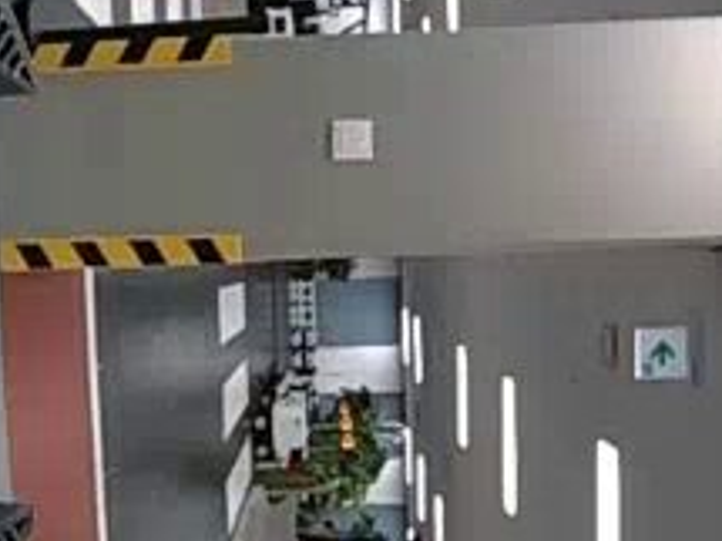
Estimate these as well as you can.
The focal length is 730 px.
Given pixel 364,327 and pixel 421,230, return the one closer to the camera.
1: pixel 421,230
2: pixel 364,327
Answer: 1: pixel 421,230
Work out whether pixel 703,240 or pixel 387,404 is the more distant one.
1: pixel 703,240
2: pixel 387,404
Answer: 2: pixel 387,404
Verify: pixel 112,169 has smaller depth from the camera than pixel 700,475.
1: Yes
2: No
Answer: 1: Yes
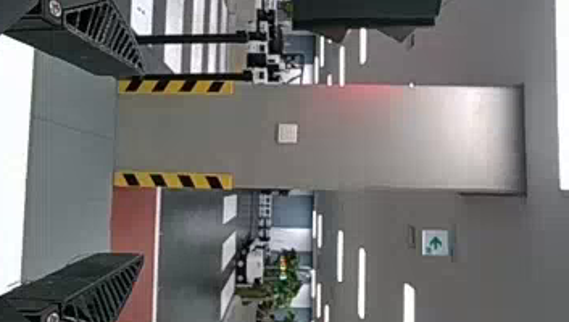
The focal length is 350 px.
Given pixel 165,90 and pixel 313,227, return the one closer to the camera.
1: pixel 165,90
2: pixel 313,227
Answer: 1: pixel 165,90
